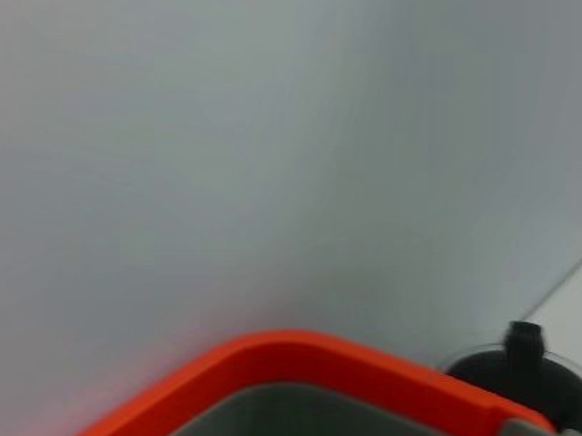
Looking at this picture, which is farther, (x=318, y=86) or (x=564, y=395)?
(x=564, y=395)

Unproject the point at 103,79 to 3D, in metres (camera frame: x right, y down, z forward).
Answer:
(-0.063, -0.047, 0.289)

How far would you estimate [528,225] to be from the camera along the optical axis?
643 mm

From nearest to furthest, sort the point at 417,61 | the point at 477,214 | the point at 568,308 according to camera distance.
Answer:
the point at 417,61 → the point at 477,214 → the point at 568,308

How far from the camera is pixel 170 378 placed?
363mm

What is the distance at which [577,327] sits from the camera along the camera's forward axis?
2.303 ft

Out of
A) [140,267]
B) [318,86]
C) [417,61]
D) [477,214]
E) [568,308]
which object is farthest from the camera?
[568,308]

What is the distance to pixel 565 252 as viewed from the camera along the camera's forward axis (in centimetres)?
72.9

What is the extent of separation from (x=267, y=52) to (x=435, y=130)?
0.531 feet

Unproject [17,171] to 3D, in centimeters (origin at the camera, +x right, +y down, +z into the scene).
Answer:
(-8.7, -1.5, 27.4)

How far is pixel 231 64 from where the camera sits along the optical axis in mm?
336

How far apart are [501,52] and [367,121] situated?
13.1cm

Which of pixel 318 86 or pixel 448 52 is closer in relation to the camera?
pixel 318 86

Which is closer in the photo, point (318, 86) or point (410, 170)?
point (318, 86)

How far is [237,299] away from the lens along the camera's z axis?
1.278 ft

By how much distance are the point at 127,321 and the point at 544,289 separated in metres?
0.465

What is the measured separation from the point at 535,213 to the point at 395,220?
0.662 ft

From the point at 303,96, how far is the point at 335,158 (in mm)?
48

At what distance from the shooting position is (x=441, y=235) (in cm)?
53.5

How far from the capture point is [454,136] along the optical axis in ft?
1.652

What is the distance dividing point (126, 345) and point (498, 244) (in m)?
0.342

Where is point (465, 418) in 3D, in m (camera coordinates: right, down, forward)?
(0.071, 0.081, 0.360)

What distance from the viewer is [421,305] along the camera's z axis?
1.785 feet
